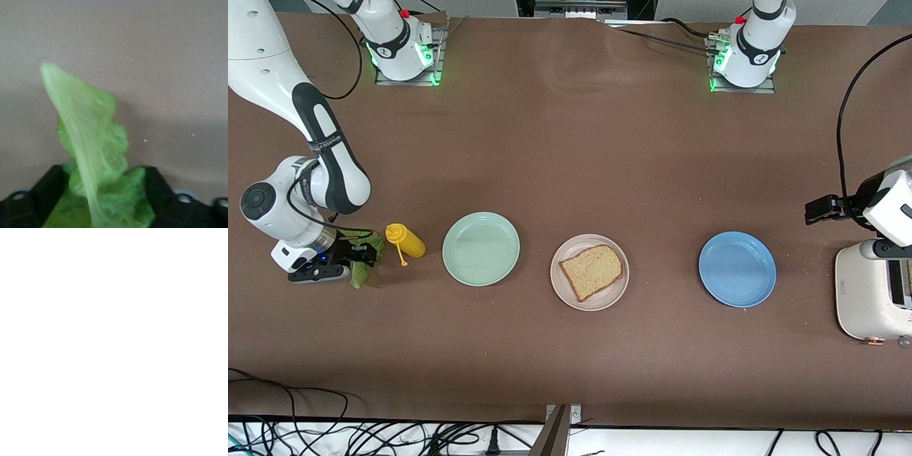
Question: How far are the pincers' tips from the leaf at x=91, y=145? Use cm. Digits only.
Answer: 5.7

